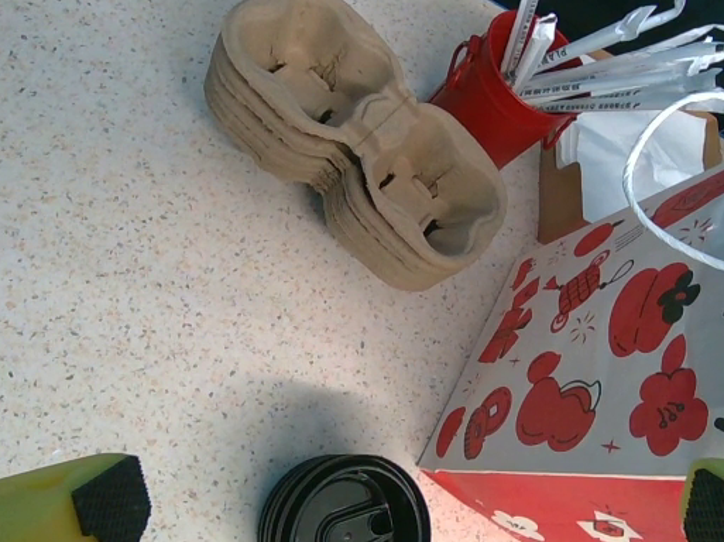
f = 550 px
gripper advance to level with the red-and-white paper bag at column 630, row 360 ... 16.1 centimeters
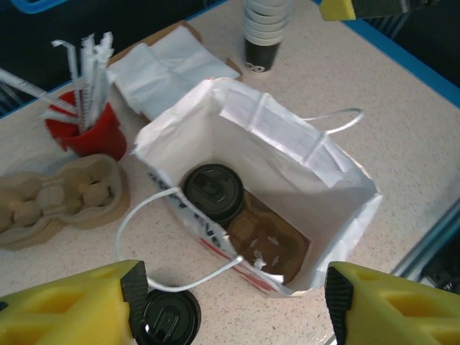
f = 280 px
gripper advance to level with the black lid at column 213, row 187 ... 26.9 centimeters
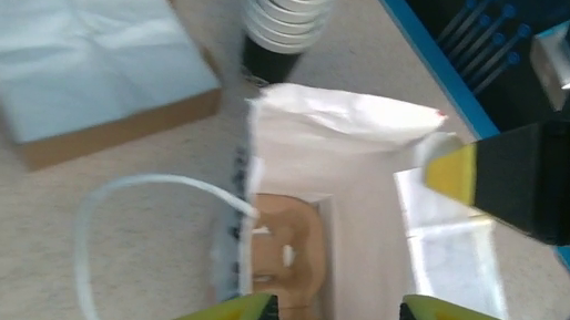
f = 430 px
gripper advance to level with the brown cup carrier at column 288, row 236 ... 24.5 centimeters
